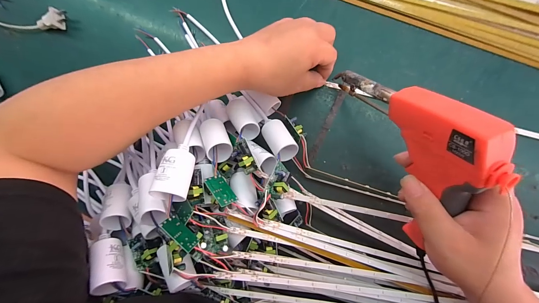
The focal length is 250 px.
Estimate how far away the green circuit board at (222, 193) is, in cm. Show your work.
Edge pixels: (211, 176), (229, 204)
True size: about 3.2 cm
Apparent size = sqrt((229 - 211)^2 + (204 - 176)^2) = 33 px
Distance from the camera = focal length * true size / apparent size = 250 * 3.2 / 33 = 24.2 cm
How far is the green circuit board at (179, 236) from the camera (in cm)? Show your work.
Edge pixels: (165, 220), (194, 247)
True size: about 3.5 cm
Apparent size = sqrt((194 - 165)^2 + (247 - 220)^2) = 40 px
Distance from the camera = focal length * true size / apparent size = 250 * 3.5 / 40 = 21.9 cm
